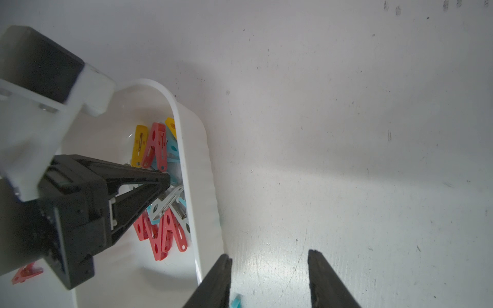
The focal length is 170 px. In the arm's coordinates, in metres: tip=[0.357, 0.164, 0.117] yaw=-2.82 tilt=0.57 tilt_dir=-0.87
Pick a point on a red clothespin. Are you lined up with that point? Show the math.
Red clothespin: at (156, 139)
Spot straight below the gripper: (276, 212)
Gap right in the image: about -0.144 m
Gap up in the image: about 0.078 m
Image right, in the arm's axes = (cos(yaw), sin(yaw)) = (cos(-2.82), sin(-2.82)) = (-0.949, -0.316)
Image up, in the arm's axes = (-sin(yaw), cos(yaw)) = (0.316, -0.949)
Move = gap right * image right + gap up * image up = -0.144 * (-0.949, -0.316) + 0.078 * (0.316, -0.949) = (0.161, -0.029) m
New position = tip + move = (0.357, 0.164) + (0.161, -0.029) = (0.518, 0.135) m
Length of the move = sqrt(0.161^2 + (-0.029)^2) = 0.164 m
Lined up (within 0.02 m)? 0.164 >= 0.02, so no
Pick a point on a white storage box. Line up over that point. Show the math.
White storage box: at (132, 280)
Spot straight below the gripper: (276, 212)
Gap right in the image: about -0.182 m
Gap up in the image: about -0.089 m
Image right, in the arm's axes = (cos(yaw), sin(yaw)) = (cos(-2.82), sin(-2.82)) = (-0.949, -0.316)
Image up, in the arm's axes = (-sin(yaw), cos(yaw)) = (0.316, -0.949)
Move = gap right * image right + gap up * image up = -0.182 * (-0.949, -0.316) + (-0.089) * (0.316, -0.949) = (0.145, 0.142) m
New position = tip + move = (0.357, 0.164) + (0.145, 0.142) = (0.502, 0.306) m
Length of the move = sqrt(0.145^2 + 0.142^2) = 0.203 m
Lined up already (within 0.02 m)? 0.203 >= 0.02, so no
